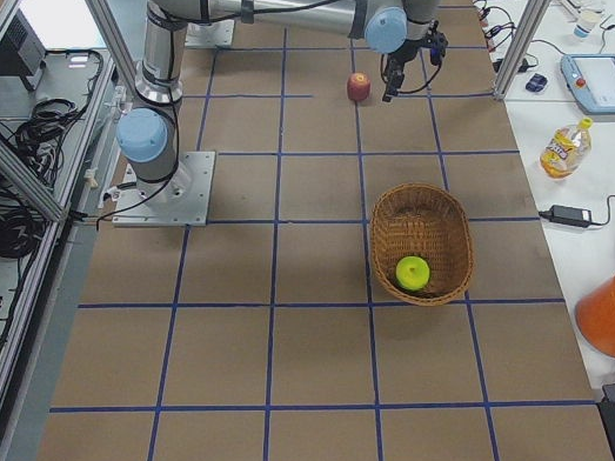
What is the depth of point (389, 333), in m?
1.02
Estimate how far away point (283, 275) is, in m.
1.10
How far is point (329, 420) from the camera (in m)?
0.93
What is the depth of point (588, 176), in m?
1.35
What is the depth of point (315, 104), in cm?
140.1
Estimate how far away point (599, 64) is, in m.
1.58
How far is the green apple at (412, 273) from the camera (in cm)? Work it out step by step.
Actual span ≈ 7.6 cm
Edge pixels: (396, 273), (429, 273)
Span in pixels = 429 - 396 = 33 px
Focal length ≈ 430 px
Distance = focal length × actual span / span in pixels = 430 × 7.6 / 33 = 99.0 cm
